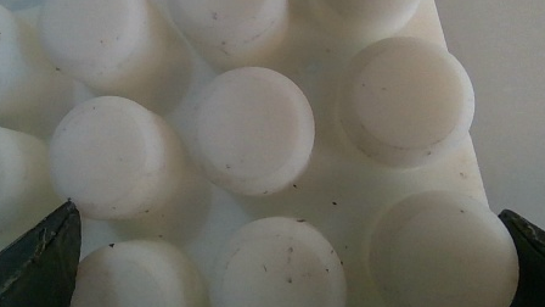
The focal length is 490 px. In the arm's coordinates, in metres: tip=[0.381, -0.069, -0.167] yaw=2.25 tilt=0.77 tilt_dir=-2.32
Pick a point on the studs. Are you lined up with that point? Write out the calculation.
Studs: at (251, 129)
Spot straight below the gripper: (282, 230)
Error right in the picture ≈ -0.006 m
Error up in the picture ≈ 0.019 m
Picture right, in the arm's axes = (cos(yaw), sin(yaw)) = (cos(2.25), sin(2.25)) = (-0.628, 0.778)
Picture up, in the arm's axes = (-sin(yaw), cos(yaw)) = (-0.778, -0.628)
Move = error right · picture right + error up · picture up = -0.006 · (-0.628, 0.778) + 0.019 · (-0.778, -0.628) = (-0.011, -0.017) m
Target = tip + move = (0.381, -0.069) + (-0.011, -0.017) = (0.370, -0.086) m
Distance to move = √((-0.011)² + (-0.017)²) = 0.02025 m
Lined up (within 0.02 m)? 0.02025 ≥ 0.02, so no
